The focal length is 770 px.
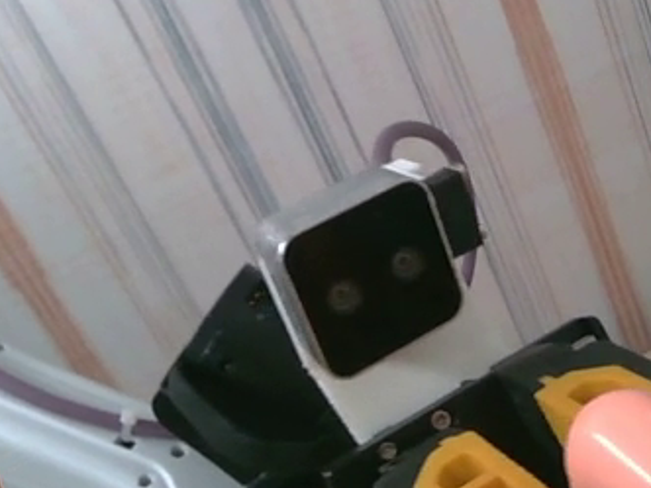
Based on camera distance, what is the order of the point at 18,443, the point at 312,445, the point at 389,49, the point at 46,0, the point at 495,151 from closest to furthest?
the point at 312,445 → the point at 18,443 → the point at 46,0 → the point at 389,49 → the point at 495,151

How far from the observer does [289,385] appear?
0.876 ft

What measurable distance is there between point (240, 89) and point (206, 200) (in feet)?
0.360

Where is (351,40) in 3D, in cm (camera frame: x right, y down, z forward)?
(2.5, -18.7, 69.7)

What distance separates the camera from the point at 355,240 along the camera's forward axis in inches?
7.29

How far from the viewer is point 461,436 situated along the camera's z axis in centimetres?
16.8

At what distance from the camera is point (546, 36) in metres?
0.717

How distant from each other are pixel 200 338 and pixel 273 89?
1.527ft

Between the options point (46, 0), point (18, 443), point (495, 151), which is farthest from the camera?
point (495, 151)

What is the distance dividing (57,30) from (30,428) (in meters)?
0.436

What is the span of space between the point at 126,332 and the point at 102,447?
1.471ft

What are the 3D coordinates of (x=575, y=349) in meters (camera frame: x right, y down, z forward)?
(0.064, 0.027, 0.194)

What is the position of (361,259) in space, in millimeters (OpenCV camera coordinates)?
(9, 4, 187)

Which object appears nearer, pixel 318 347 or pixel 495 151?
pixel 318 347

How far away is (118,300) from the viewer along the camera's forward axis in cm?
75.2

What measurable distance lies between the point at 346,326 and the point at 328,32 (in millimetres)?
546

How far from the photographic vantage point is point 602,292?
32.09 inches

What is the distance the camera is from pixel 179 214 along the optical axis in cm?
73.1

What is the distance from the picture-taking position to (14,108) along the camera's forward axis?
0.683 meters

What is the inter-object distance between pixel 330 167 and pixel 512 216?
196 mm

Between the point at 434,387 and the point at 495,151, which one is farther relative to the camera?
the point at 495,151

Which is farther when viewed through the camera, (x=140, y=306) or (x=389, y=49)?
(x=140, y=306)

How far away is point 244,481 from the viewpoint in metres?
0.273
